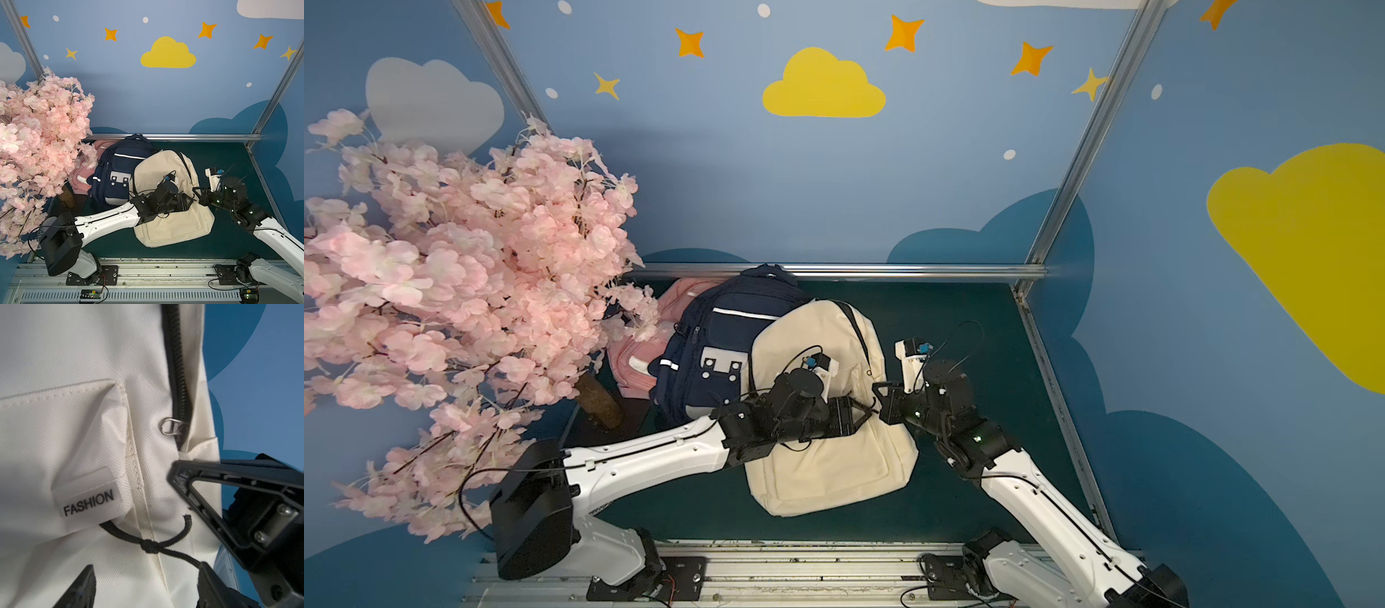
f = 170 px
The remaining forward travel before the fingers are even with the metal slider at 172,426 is 4 centimeters.
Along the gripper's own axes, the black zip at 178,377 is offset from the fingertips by 2 centimeters to the right, 8 centimeters up and 5 centimeters forward.
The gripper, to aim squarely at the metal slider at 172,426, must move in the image up.
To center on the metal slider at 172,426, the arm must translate right.
